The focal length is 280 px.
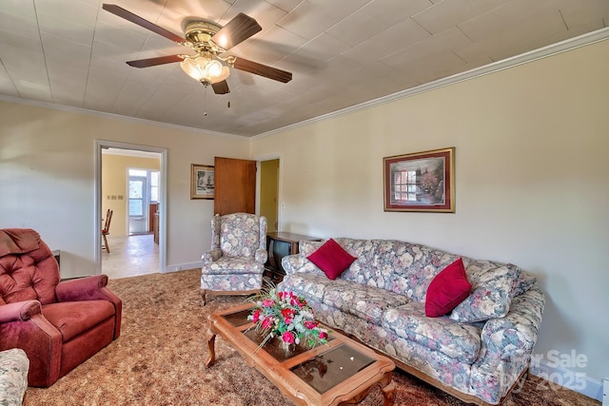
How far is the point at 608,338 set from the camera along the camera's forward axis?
2.03m

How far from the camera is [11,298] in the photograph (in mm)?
2244

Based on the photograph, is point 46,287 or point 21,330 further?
point 46,287

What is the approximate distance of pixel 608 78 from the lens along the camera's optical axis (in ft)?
6.63

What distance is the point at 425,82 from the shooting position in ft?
9.62

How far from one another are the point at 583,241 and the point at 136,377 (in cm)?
349

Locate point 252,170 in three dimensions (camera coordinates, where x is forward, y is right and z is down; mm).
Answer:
(5645, -1033, -644)

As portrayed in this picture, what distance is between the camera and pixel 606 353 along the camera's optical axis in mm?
2045

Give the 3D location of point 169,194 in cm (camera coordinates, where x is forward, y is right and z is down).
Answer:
(495, -235, -15)

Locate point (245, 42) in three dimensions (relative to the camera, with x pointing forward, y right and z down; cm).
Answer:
(226, -47, -128)

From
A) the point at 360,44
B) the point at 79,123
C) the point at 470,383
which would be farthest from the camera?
the point at 79,123

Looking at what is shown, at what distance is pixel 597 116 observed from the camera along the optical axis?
2064mm

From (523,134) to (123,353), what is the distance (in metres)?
3.88

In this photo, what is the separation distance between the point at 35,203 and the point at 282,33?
13.6 feet

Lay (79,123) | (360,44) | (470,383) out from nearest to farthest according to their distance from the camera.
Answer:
(470,383) < (360,44) < (79,123)

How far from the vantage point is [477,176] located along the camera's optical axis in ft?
8.75

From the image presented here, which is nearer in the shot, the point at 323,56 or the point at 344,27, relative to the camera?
the point at 344,27

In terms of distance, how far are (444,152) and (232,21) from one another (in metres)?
2.29

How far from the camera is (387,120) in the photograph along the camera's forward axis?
341 cm

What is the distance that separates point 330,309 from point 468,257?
4.62 ft

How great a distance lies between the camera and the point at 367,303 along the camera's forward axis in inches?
96.0

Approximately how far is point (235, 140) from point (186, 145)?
0.95 metres

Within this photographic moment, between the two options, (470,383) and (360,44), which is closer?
(470,383)
